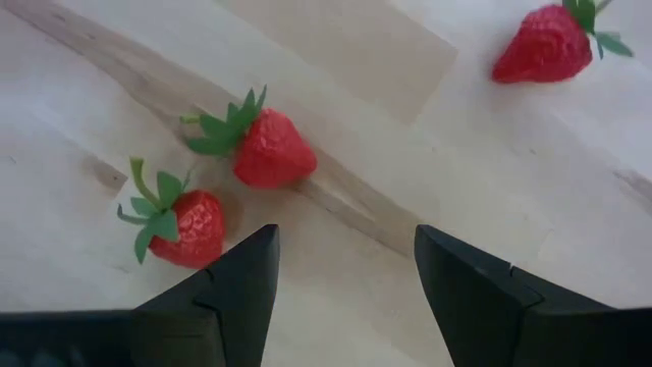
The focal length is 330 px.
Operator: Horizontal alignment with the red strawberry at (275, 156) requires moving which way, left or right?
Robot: Left
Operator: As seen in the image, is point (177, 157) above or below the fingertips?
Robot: Above
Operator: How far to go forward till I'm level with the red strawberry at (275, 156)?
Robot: 2.5 cm
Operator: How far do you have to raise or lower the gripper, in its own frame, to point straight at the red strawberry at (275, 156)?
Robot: Up by 2.0 cm
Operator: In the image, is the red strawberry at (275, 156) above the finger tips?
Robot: Yes
